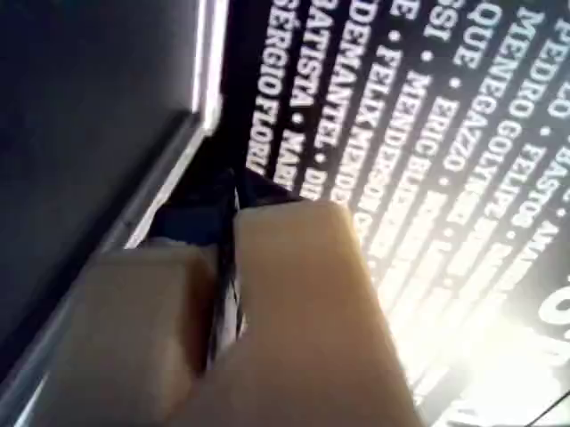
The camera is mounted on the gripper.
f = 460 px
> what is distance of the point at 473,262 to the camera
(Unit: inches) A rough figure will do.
29 in
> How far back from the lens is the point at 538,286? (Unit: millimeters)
744 mm
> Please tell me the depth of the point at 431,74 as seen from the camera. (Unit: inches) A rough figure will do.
22 in
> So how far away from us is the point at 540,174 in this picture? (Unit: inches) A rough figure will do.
24 in
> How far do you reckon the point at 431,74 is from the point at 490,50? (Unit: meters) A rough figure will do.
0.07 m
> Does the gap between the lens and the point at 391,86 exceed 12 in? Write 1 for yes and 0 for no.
1
